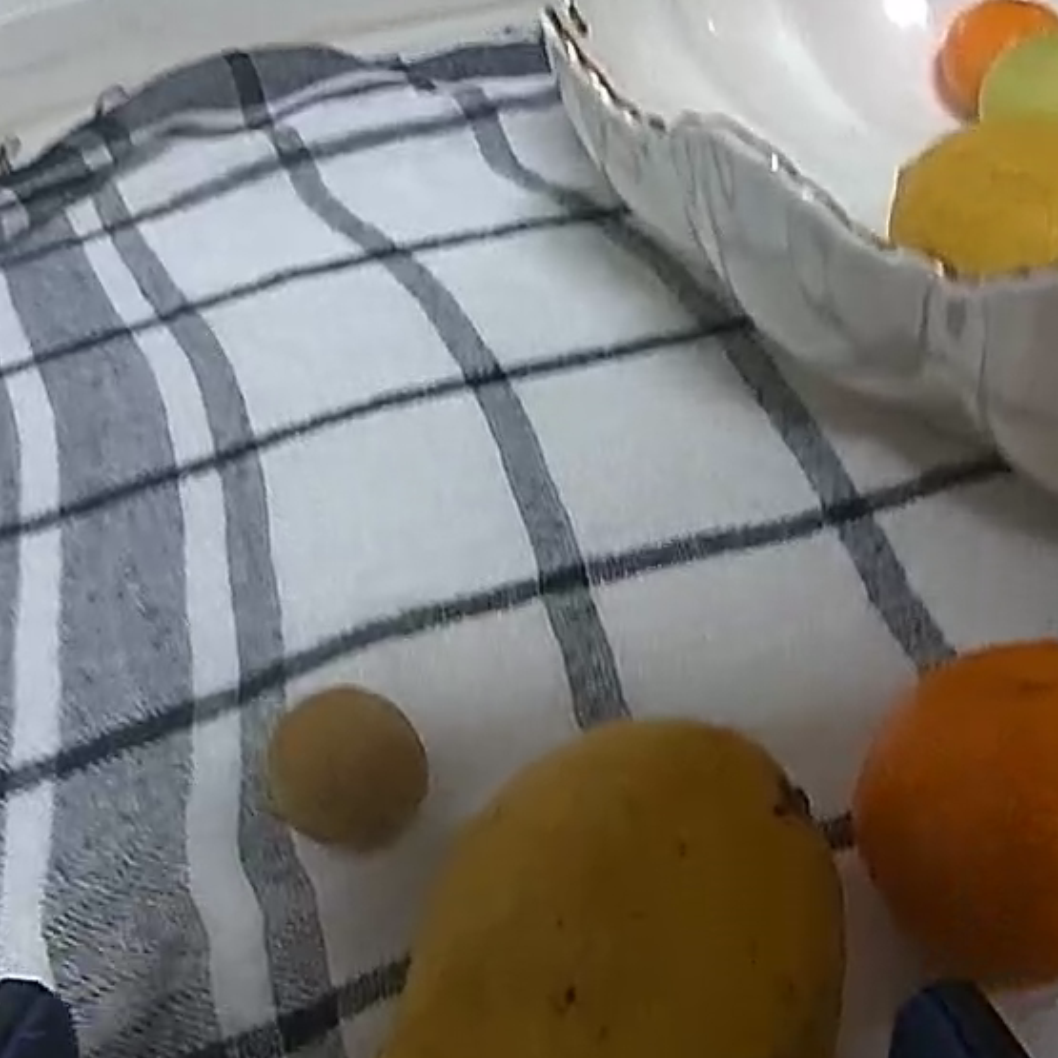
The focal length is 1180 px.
If the image were displayed upside down on a monitor, which of the small brown round fruit at <349, 767> or the yellow mango at <593, 1024> would a viewer see further down the screen?
the small brown round fruit
Suppose the picture is drawn on a screen starting at its top row. Which shows up first, the small brown round fruit at <349, 767> or the yellow mango at <593, 1024>?
the small brown round fruit
If someone looks at a mirrored copy of this photo, which side, left or right, should they search for the small brown round fruit at <349, 767>?
right
To look directly at the checked cloth at <117, 529>, should a person sharing the camera's viewpoint turn left or right?
left
After spinning the image a full circle, would the small brown round fruit at <349, 767> lie right or left of centre?
left
